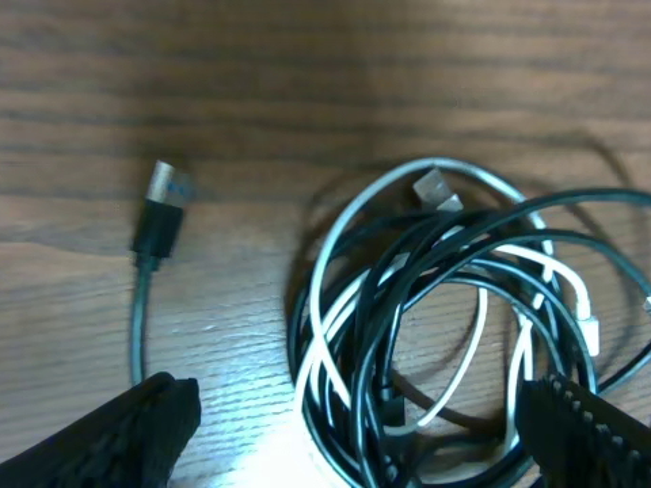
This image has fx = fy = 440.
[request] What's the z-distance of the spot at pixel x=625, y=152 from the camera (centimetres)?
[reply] 17.9
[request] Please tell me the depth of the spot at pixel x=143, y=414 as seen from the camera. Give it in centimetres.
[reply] 8.4
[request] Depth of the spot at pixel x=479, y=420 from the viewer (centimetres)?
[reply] 18.2
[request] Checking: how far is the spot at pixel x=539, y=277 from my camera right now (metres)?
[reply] 0.154
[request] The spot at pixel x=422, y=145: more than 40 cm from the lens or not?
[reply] No
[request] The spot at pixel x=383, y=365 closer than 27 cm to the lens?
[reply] Yes
